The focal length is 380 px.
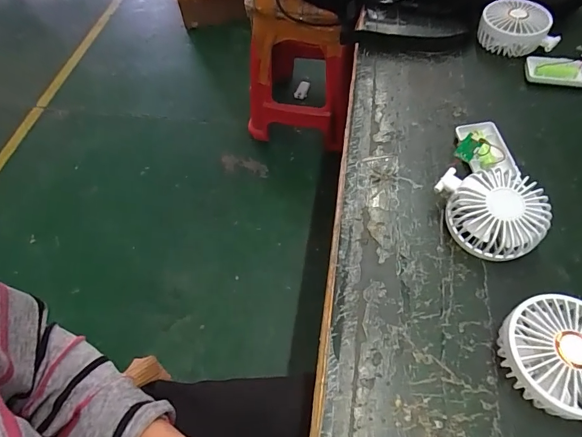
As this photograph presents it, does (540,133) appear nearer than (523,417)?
No

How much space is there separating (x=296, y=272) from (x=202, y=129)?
786mm

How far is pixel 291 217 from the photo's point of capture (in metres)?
1.310

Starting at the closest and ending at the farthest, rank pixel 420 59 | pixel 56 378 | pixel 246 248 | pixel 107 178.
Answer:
1. pixel 56 378
2. pixel 420 59
3. pixel 246 248
4. pixel 107 178

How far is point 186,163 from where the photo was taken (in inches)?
60.28

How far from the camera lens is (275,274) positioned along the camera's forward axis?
4.032 ft

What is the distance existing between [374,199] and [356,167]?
50mm

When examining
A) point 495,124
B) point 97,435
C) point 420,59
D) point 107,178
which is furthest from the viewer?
point 107,178

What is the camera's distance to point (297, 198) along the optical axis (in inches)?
53.00

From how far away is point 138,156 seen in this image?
1596 millimetres

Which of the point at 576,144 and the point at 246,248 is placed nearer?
the point at 576,144

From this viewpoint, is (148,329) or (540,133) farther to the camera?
(148,329)

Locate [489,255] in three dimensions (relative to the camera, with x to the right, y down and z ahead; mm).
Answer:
(191, 35, 374)

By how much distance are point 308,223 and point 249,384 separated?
2.708 ft

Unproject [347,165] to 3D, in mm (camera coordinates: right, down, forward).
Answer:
(68, -65, 458)

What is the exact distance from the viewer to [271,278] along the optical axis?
1223 mm

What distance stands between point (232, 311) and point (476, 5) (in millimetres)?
956

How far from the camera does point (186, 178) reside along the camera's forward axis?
4.795 feet

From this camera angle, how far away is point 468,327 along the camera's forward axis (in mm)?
352

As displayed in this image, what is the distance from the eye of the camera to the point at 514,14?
541 millimetres

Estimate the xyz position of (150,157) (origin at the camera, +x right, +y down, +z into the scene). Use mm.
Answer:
(-584, -256, 1579)

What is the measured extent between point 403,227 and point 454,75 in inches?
10.56

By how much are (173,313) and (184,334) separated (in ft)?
0.240
